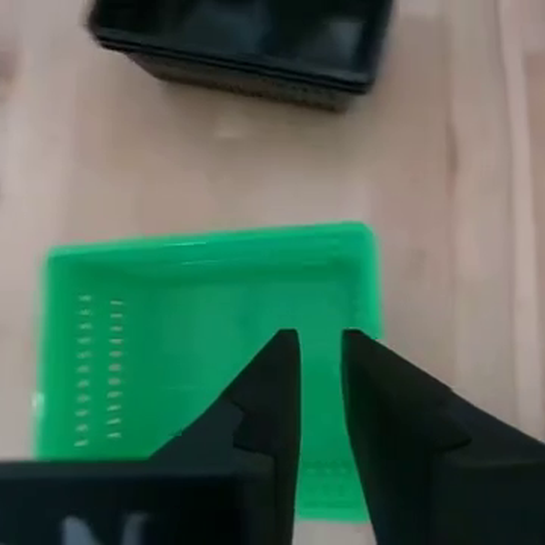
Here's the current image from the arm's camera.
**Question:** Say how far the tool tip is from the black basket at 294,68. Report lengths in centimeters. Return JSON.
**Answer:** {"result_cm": 18}

